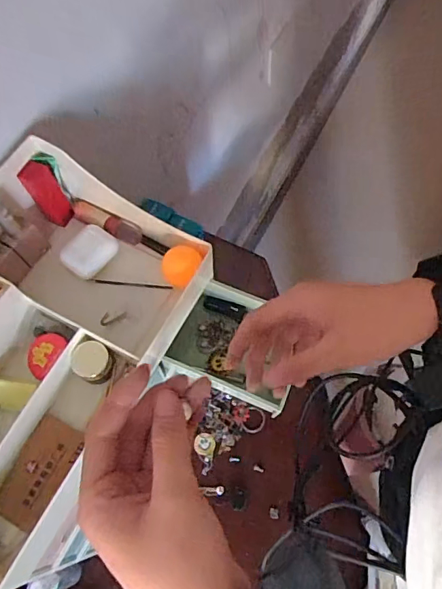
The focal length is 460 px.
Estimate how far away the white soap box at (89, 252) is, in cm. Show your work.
Endpoints: (107, 232), (70, 271)
True span ~ 5.3 cm
Apparent span = sqrt((107 - 70)**2 + (271 - 232)**2) = 54 px
Distance = focal length * true span / apparent span = 460 * 5.3 / 54 = 45.1 cm
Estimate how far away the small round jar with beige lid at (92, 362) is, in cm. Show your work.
Endpoints: (70, 361), (114, 361)
True span ~ 3.9 cm
Apparent span = 114 - 70 = 44 px
Distance = focal length * true span / apparent span = 460 * 3.9 / 44 = 40.8 cm
